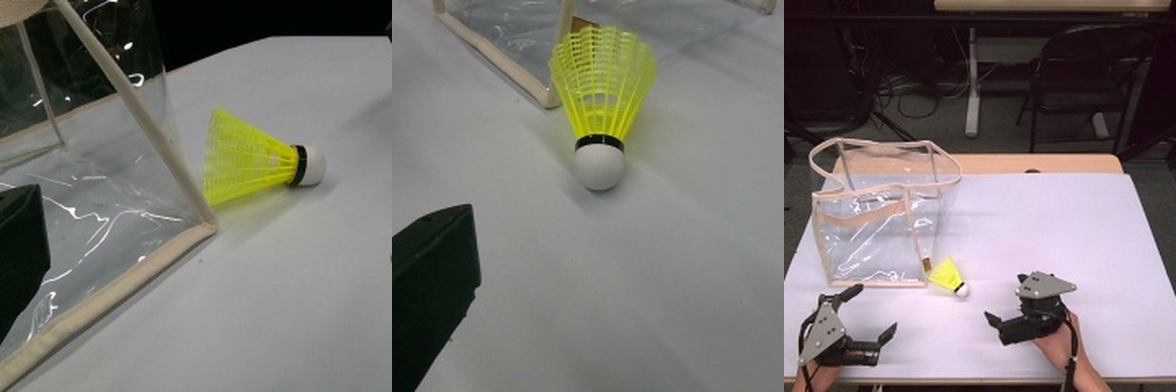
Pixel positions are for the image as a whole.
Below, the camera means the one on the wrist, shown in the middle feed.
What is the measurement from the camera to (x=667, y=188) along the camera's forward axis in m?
0.192

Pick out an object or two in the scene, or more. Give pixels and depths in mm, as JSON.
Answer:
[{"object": "cork", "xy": [600, 167], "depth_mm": 178}]

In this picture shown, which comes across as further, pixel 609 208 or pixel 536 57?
pixel 536 57

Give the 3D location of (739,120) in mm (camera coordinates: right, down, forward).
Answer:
(99, -50, 224)

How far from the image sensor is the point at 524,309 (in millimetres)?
155

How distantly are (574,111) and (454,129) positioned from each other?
3.57 inches

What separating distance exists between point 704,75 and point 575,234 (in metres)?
0.167

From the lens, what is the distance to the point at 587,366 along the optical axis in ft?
0.450

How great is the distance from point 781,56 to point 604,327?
0.256 m

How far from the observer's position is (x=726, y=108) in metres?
0.233

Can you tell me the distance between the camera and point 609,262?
166 mm

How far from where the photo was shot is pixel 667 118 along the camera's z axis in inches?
9.09

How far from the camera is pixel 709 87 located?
0.251 m

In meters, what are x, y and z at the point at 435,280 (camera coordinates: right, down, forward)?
(-0.029, 0.016, 0.071)

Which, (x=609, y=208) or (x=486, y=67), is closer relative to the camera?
(x=609, y=208)

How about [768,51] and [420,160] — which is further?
[768,51]

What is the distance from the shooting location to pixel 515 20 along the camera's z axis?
1.097 feet

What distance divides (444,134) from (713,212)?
0.174 metres
